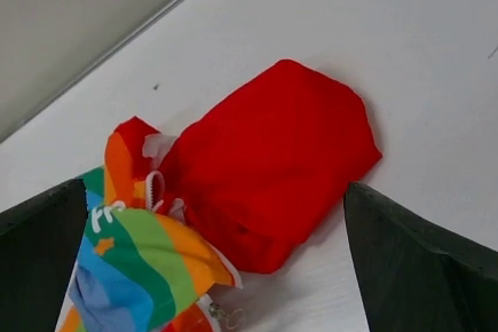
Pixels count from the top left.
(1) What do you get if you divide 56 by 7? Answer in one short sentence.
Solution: Dividing 56 by 7 gives 8.
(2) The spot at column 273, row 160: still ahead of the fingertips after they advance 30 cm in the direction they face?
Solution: No.
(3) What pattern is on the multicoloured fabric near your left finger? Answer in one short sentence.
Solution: It has curved, rainbow-like bands of colour.
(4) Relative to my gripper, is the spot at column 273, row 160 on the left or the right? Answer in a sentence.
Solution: The lateral correction needed for the spot at column 273, row 160 is to the right.
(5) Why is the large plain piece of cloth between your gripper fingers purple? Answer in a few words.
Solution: It's actually red, not purple.
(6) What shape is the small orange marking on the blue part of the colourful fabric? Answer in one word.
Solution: Star
